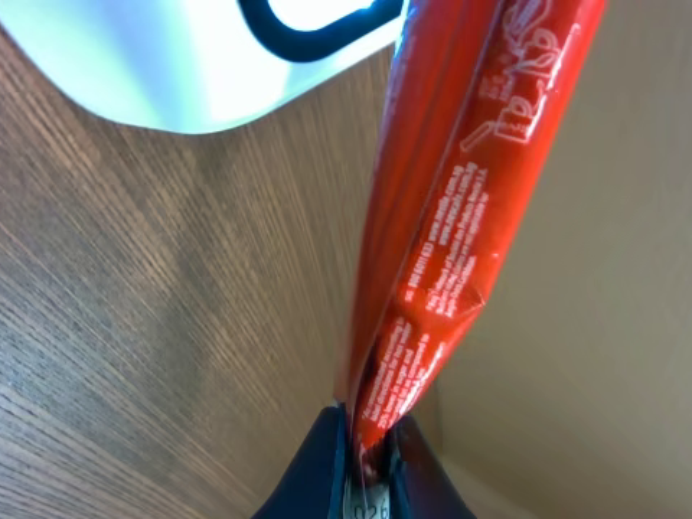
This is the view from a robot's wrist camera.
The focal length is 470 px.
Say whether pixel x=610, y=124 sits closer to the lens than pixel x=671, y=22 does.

No

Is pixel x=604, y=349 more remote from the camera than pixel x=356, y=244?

Yes

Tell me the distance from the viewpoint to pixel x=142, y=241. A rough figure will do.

17 cm

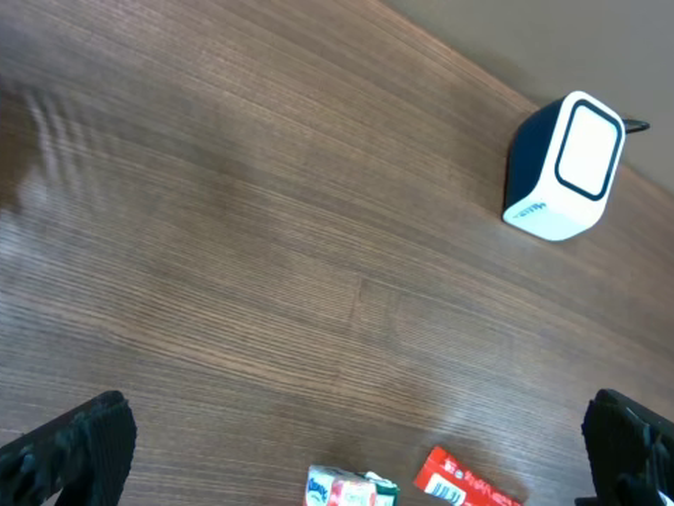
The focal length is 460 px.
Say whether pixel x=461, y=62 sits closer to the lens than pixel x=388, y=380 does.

No

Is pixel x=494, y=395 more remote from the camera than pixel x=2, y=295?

Yes

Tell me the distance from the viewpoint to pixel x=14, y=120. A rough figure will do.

30 cm

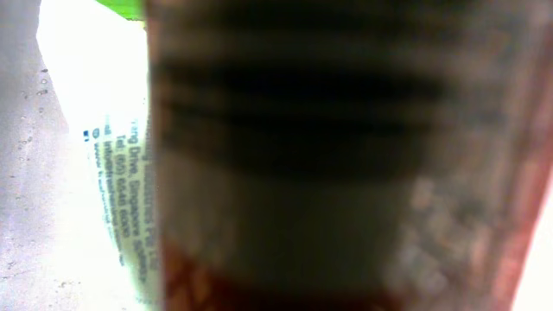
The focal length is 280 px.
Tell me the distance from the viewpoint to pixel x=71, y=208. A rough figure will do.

10 cm

